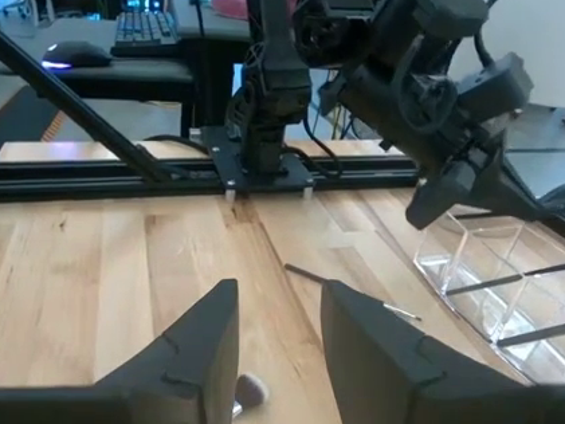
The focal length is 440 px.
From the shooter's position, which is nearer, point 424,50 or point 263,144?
point 424,50

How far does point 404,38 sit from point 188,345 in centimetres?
34.2

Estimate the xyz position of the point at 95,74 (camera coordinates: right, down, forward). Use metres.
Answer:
(-0.341, -0.251, 0.770)

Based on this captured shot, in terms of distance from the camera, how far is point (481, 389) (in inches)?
2.38

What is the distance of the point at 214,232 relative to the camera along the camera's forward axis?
491 millimetres

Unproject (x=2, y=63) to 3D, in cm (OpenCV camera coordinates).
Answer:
(-28.4, -15.0, 41.7)

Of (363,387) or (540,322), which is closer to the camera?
(363,387)

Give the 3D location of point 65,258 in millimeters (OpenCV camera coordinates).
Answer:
(-217, 46, 414)

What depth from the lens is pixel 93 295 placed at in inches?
14.84

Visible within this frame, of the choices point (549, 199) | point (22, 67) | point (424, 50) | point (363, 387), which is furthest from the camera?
point (549, 199)

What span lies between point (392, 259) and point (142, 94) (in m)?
0.572

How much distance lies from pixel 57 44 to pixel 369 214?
645 millimetres

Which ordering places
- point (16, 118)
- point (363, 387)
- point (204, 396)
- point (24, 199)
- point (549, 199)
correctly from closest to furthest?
point (204, 396), point (363, 387), point (24, 199), point (549, 199), point (16, 118)

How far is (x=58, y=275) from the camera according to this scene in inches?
15.44

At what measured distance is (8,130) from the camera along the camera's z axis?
2554 millimetres

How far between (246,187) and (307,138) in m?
0.204

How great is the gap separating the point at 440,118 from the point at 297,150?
11.65 inches

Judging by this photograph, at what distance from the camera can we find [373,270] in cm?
47.4

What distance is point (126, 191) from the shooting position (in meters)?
0.527

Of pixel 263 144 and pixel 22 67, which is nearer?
pixel 22 67

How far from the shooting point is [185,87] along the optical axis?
0.826m

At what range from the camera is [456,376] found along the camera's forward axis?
0.063 meters

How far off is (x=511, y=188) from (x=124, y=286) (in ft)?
1.168
